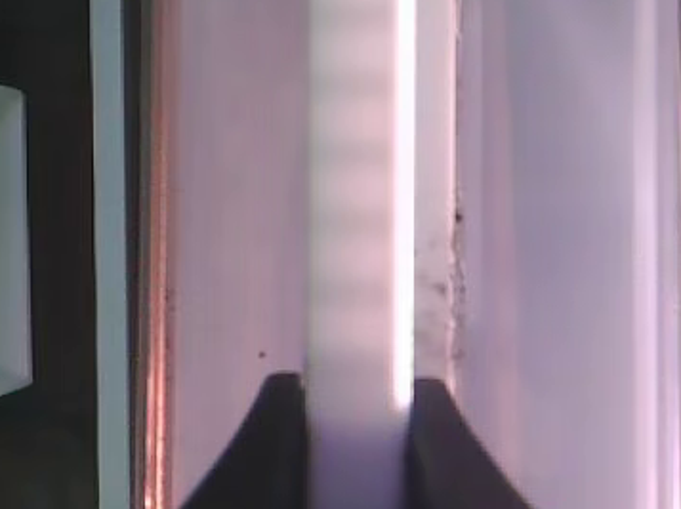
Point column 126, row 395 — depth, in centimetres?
About 30.7 cm.

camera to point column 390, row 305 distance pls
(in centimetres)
Around 10.1 cm.

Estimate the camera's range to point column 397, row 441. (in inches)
Looks like 4.0 in.

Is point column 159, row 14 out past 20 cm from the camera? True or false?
True.

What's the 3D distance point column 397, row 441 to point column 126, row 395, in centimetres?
About 22.0 cm.

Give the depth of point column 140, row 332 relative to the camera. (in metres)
I'd estimate 0.306 m.

